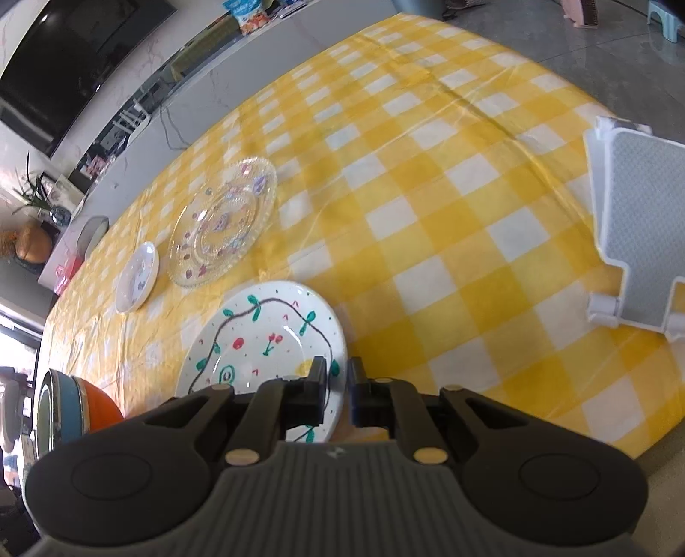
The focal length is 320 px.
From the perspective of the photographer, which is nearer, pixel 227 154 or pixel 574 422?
pixel 574 422

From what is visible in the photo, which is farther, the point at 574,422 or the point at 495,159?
the point at 495,159

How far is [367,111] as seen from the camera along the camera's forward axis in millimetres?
274

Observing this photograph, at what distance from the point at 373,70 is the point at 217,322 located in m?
0.316

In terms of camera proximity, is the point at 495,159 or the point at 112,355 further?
the point at 112,355

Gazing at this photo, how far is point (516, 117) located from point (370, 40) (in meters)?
0.285

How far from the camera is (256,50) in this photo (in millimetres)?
1188

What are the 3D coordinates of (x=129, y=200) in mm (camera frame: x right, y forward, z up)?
(-1269, 1616, 540)

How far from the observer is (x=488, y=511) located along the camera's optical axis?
39mm

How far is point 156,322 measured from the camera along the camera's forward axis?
0.976 ft

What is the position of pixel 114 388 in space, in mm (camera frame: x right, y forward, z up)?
(-265, 300, -119)

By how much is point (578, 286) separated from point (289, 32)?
5.322 ft

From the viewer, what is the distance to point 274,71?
1310mm

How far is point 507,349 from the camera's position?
0.470 ft

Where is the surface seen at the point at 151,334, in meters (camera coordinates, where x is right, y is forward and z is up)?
(-0.195, 0.295, -0.049)

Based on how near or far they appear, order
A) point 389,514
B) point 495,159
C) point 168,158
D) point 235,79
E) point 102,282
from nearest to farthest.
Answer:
point 389,514 → point 495,159 → point 102,282 → point 235,79 → point 168,158

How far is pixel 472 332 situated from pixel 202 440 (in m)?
0.137

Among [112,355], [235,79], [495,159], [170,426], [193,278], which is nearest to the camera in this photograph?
[170,426]

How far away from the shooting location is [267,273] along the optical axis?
24.3 cm

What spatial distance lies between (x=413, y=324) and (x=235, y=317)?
113 millimetres

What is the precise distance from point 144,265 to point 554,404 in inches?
17.00

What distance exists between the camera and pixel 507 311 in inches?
5.92

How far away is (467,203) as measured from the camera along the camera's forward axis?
0.611 feet
